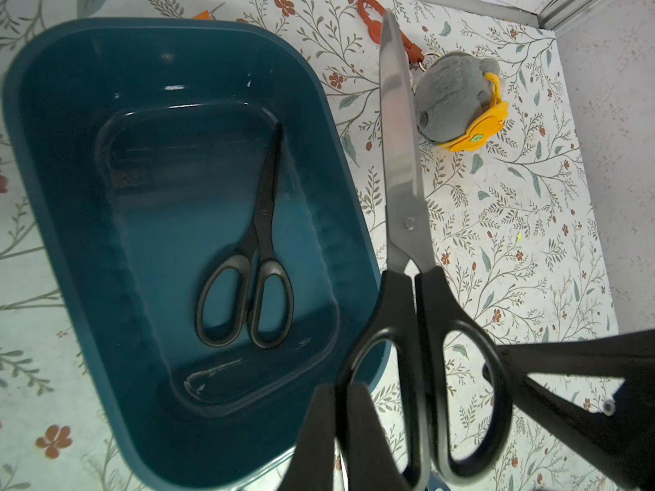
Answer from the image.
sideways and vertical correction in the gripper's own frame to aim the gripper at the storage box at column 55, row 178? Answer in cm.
15.6 cm left and 5.1 cm up.
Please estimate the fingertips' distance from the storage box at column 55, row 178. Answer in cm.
About 18.4 cm.
